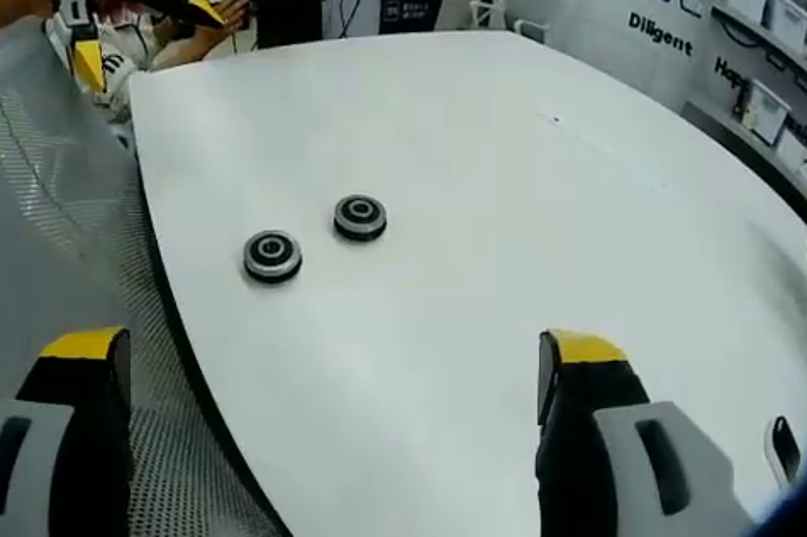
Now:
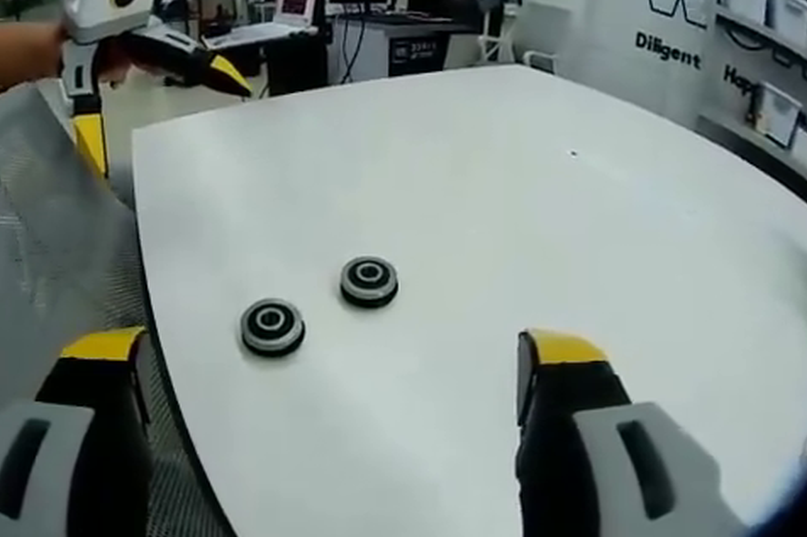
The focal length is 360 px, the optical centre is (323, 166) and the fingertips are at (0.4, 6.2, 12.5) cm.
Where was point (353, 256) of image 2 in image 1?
[346, 194]
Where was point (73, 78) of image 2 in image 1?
[70, 12]
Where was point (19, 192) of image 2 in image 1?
[32, 135]
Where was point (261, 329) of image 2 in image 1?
[263, 256]
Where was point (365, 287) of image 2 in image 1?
[357, 221]
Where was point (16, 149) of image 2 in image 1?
[27, 95]
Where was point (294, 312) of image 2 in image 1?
[293, 243]
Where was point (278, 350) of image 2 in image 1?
[277, 276]
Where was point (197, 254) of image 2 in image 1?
[199, 185]
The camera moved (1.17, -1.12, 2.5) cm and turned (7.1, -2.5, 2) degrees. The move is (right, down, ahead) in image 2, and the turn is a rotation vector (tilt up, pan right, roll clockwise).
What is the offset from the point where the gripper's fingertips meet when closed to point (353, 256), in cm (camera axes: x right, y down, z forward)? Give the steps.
In image 1: (346, 194)
Lens distortion: too large to triangulate
Estimated depth ≈ 30.4 cm
Right of the camera ≈ 2.6 cm
Down from the camera ≈ 7.8 cm
From the fingertips = (right, down, depth) - fingertips = (2.6, 7.8, 30.4) - (0.4, 6.2, 12.5) = (2.2, 1.6, 17.9) cm
Would the fingertips close on that exact spot? no
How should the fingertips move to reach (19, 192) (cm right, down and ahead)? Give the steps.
In image 1: (32, 135)
Lens distortion: too large to triangulate
Estimated depth ≈ 19.2 cm
Right of the camera ≈ -22.2 cm
Down from the camera ≈ 1.9 cm
From the fingertips = (right, down, depth) - fingertips = (-22.2, 1.9, 19.2) - (0.4, 6.2, 12.5) = (-22.6, -4.3, 6.7) cm
Would the fingertips close on that exact spot? no
